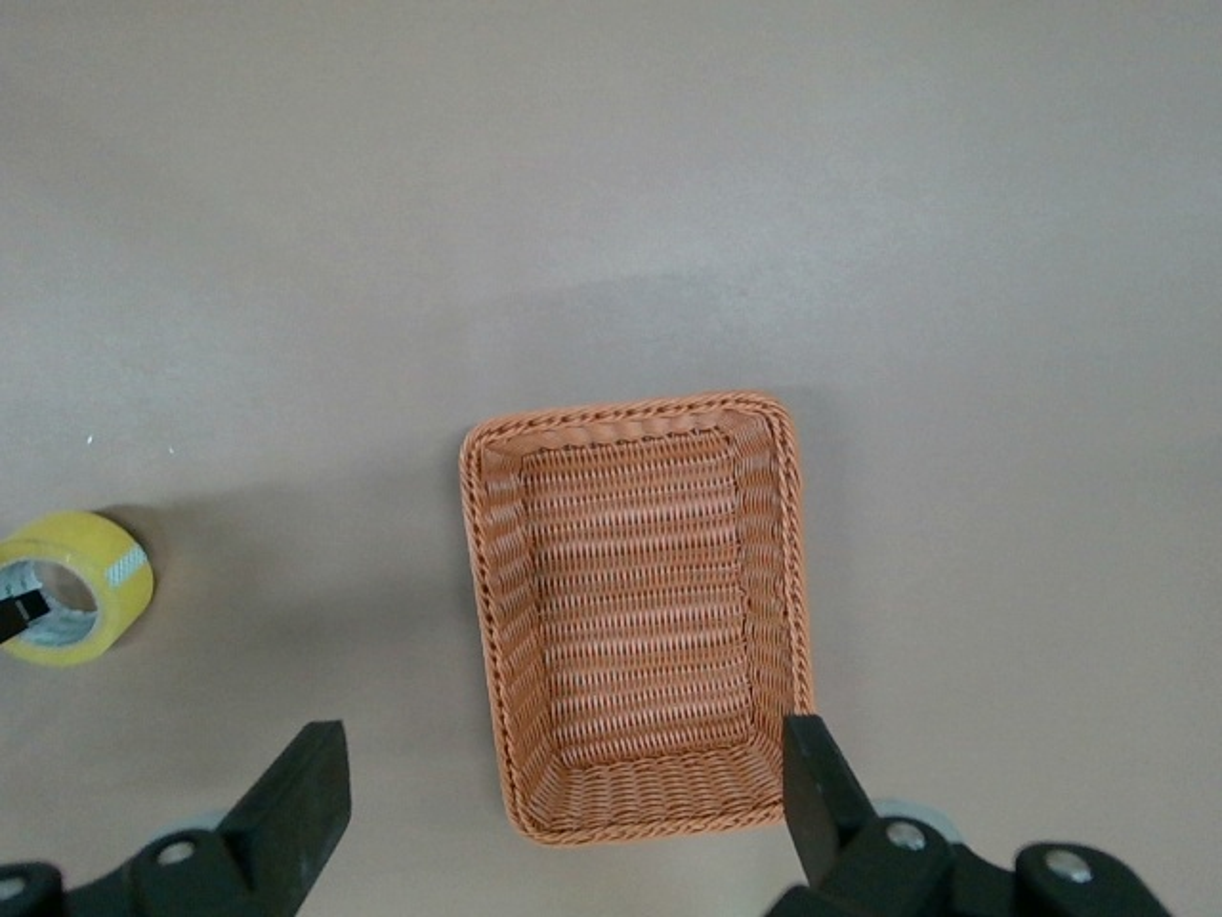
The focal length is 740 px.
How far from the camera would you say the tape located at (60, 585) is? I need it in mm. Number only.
599
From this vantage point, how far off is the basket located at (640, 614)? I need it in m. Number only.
0.60
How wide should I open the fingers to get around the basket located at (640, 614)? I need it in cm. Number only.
24
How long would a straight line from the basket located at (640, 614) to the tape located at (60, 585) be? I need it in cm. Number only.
48
